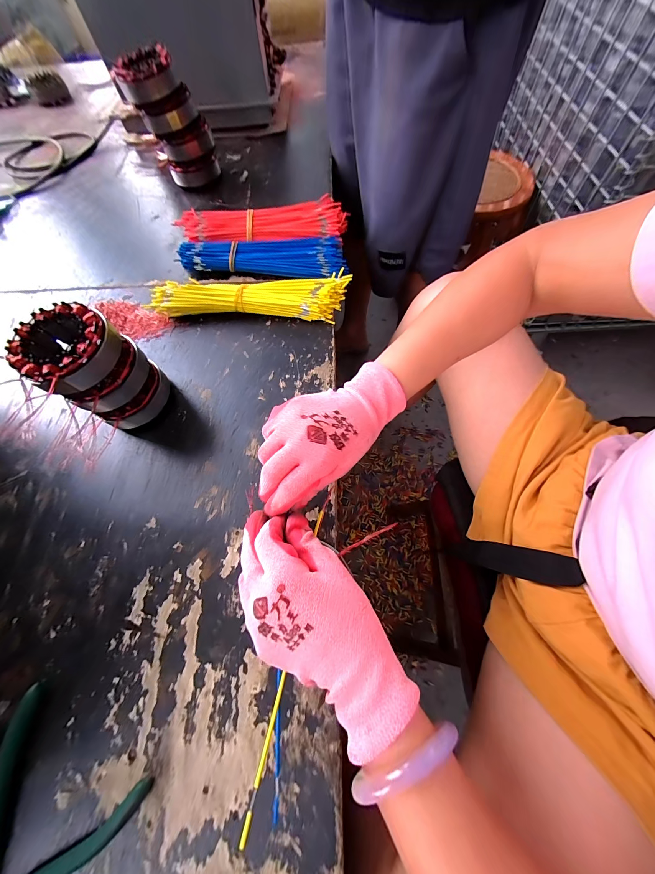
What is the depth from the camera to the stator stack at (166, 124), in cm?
50.1
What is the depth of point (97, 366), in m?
0.282
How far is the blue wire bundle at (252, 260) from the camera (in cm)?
44.8
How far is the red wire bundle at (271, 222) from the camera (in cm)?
47.4
